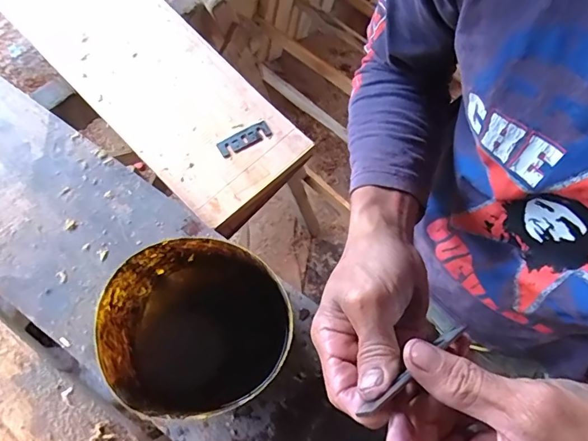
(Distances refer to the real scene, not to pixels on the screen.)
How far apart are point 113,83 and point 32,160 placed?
0.169m

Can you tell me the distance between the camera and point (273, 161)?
0.624m

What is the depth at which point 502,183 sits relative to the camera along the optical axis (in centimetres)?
33.4

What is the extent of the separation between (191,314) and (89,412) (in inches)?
7.29

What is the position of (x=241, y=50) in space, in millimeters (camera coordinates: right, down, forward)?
(-109, -352, 894)

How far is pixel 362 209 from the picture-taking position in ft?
1.085

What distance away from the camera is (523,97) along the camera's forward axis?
27.1 centimetres

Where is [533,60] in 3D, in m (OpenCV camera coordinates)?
(0.141, -0.094, 0.253)

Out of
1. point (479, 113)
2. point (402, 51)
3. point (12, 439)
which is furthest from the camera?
point (12, 439)

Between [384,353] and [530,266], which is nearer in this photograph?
[384,353]

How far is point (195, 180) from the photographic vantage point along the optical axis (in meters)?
0.613

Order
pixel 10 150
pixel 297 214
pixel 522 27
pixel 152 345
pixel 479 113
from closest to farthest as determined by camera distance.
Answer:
1. pixel 522 27
2. pixel 479 113
3. pixel 152 345
4. pixel 10 150
5. pixel 297 214

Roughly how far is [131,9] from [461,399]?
0.731m

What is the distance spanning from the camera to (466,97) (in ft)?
1.073

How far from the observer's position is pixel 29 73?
5.629 feet

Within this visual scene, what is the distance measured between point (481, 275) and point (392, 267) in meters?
0.190

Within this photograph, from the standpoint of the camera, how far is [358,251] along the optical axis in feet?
0.967

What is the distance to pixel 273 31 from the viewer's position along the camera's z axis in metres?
1.544

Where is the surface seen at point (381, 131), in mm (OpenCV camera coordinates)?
(77, -79, 382)

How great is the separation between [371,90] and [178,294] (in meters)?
0.309

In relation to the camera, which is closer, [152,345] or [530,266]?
[530,266]

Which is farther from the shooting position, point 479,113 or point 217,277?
point 217,277

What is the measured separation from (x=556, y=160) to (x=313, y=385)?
0.365 m
